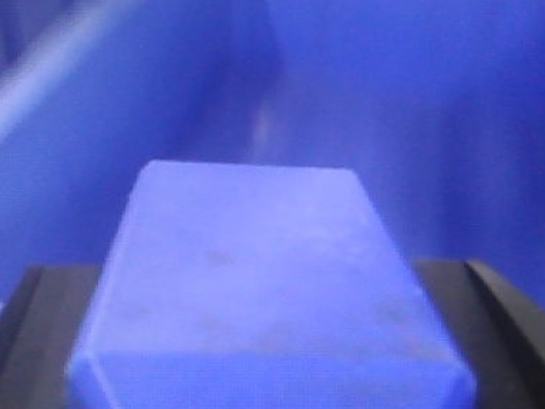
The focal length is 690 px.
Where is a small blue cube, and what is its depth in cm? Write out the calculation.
Location: (263, 345)
Edges: (84, 322), (440, 322)
Apparent size = 440 - 84 = 356 px
True size ≈ 3.9 cm
Distance from the camera = focal length * true size / apparent size = 690 * 3.9 / 356 = 7.6 cm
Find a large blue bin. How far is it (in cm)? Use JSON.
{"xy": [507, 89], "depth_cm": 62.5}
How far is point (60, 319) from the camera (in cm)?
9.1
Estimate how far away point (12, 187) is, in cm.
31.7
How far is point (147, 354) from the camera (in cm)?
6.7
